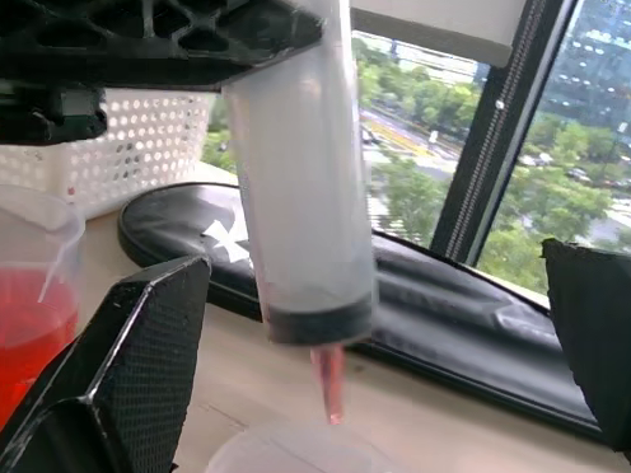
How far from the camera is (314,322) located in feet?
0.50

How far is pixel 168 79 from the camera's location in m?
0.12

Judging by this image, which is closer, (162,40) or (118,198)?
(162,40)

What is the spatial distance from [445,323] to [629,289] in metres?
0.32

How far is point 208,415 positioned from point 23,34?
0.742 ft

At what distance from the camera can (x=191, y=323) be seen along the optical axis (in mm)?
94

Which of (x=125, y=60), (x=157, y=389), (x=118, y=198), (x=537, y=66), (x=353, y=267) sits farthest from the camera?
(x=537, y=66)

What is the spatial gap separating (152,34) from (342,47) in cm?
4.8

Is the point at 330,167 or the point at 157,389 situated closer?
the point at 157,389

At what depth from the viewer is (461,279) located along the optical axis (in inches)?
17.79

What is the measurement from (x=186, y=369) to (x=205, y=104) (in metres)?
0.48

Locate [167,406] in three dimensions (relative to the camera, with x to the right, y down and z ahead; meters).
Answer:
(-0.023, 0.027, 0.079)

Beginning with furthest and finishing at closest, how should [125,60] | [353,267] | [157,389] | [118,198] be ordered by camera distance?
[118,198]
[353,267]
[125,60]
[157,389]

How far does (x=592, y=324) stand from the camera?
8.4 centimetres

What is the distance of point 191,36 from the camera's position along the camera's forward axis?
0.12 m

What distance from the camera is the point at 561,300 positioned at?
9.5 cm

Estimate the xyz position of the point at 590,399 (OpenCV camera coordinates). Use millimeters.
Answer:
(46, 27, 82)

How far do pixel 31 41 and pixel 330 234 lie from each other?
0.09 metres

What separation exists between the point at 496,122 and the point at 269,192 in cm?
67.0

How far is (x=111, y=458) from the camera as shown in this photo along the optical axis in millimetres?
64

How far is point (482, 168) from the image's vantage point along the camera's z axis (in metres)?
0.75

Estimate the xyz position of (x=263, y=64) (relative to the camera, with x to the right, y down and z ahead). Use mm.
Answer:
(-12, -40, 118)
